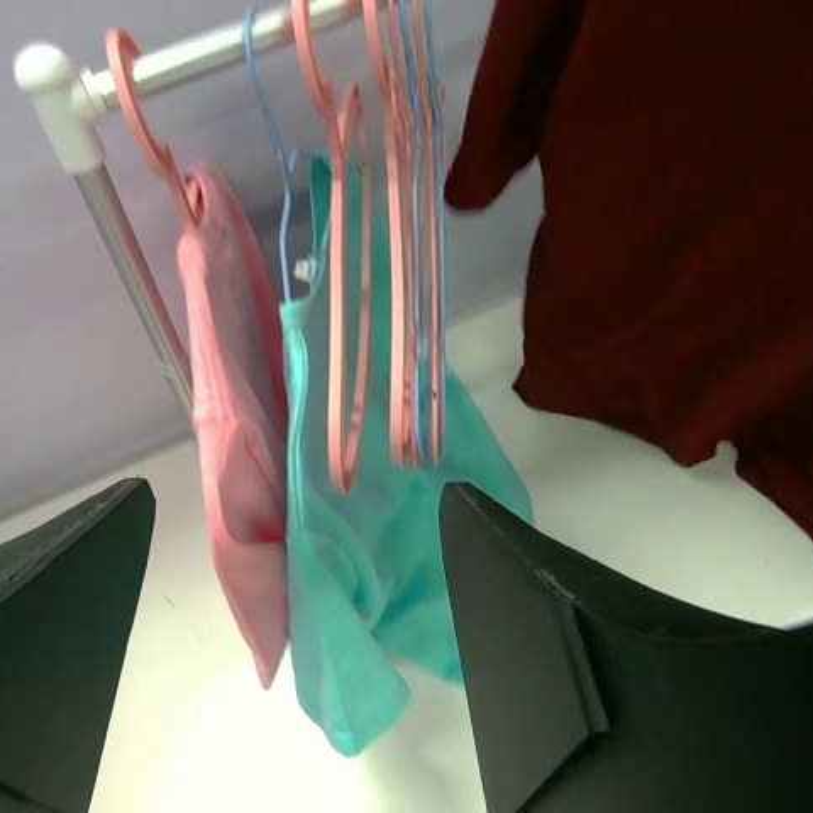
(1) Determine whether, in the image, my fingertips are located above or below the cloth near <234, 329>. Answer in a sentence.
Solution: In the image, the fingertips are below the cloth near <234, 329>.
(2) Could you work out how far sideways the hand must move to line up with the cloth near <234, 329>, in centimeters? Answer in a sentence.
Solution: The left/right displacement of the cloth near <234, 329> relative to the tool tip is 4.5 centimeters to the left.
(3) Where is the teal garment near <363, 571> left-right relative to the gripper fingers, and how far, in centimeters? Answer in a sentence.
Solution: The arm's lateral step to align the jaws with the teal garment near <363, 571> is 3.6 centimeters to the right.
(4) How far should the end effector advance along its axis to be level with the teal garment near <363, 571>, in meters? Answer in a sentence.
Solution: To be level with the teal garment near <363, 571>, the gripper must still advance 0.122 meters.
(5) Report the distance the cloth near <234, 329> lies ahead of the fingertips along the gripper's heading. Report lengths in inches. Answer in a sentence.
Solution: Looking down the gripper's axis, the fingertips are behind the cloth near <234, 329> by 8.2 inches.
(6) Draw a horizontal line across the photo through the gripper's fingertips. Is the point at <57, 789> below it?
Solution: Yes.
